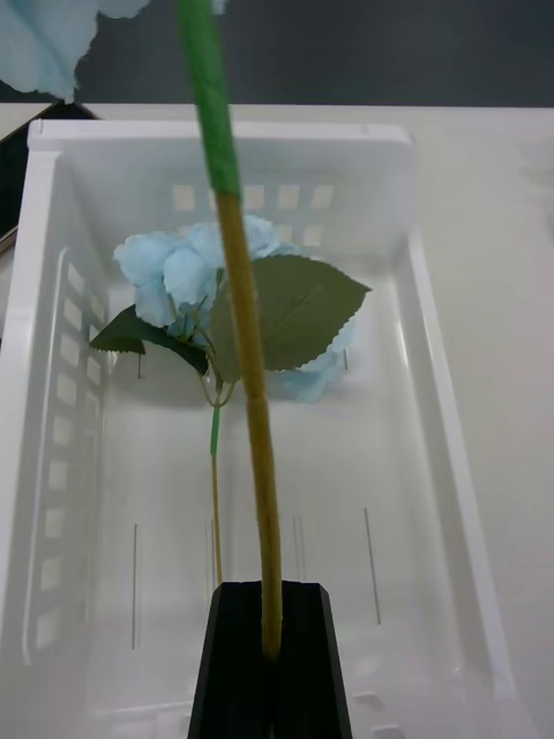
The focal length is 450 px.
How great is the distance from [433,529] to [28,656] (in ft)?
0.83

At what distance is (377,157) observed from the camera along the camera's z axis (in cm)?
30.3

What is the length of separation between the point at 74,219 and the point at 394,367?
255mm

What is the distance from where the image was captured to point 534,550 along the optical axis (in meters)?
0.33

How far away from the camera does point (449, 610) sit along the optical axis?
0.30 metres

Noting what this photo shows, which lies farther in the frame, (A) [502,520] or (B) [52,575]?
(A) [502,520]

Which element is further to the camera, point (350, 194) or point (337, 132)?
point (350, 194)

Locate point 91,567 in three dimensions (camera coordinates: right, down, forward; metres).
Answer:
(-0.117, 0.127, 0.289)

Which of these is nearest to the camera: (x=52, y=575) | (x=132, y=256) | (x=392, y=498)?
(x=52, y=575)

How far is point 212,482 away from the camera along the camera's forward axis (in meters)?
0.32

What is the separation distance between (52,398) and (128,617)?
148mm

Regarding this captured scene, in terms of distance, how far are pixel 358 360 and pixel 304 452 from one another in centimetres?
8.5

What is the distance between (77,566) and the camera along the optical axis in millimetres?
275

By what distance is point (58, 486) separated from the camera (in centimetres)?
25.4

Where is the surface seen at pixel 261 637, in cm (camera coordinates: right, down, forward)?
(-0.3, 5.2, 8.7)

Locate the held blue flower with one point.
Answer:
[264, 463]

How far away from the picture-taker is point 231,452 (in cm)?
32.6

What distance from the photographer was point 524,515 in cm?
33.8
